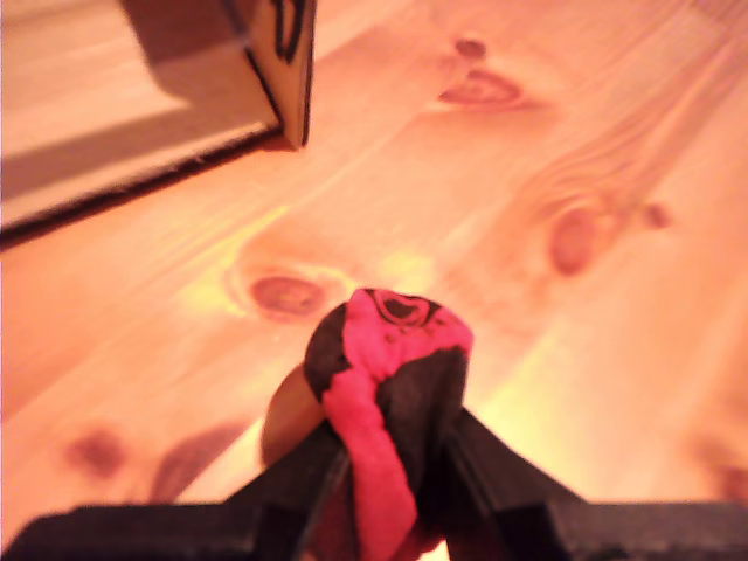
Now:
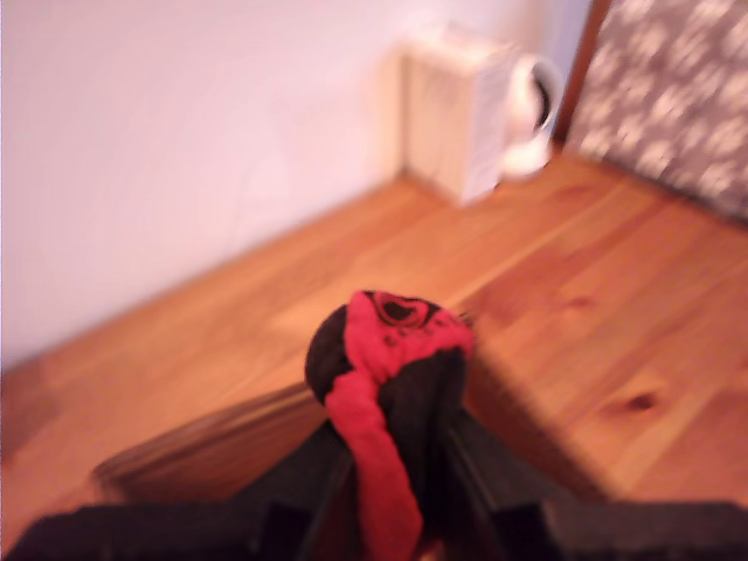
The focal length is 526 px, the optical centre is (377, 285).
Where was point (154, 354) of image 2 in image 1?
out of view
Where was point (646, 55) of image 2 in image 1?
out of view
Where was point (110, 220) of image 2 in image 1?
out of view
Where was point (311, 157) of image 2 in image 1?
out of view
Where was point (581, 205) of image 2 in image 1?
out of view
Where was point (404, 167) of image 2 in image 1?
out of view
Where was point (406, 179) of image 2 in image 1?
out of view
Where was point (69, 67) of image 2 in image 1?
out of view
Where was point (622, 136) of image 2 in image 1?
out of view
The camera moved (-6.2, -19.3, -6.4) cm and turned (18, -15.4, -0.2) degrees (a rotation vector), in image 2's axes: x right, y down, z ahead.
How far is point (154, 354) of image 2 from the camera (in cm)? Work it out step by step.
In image 1: out of view, so can't triangulate
Depth ~ 46.3 cm
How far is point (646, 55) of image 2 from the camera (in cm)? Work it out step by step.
In image 1: out of view, so can't triangulate
Depth ~ 56.4 cm
